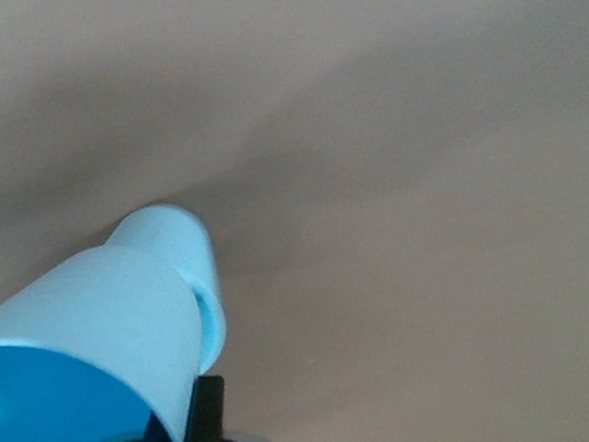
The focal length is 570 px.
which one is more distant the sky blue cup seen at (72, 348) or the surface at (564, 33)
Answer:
the surface at (564, 33)
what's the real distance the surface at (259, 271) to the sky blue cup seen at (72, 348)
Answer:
23.5 centimetres
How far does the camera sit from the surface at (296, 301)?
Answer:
36.5 centimetres
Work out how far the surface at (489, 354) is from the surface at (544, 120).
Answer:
16.0 centimetres
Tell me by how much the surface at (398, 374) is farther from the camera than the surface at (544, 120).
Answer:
7.5 centimetres
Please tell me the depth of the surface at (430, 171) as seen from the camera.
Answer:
33.2 centimetres
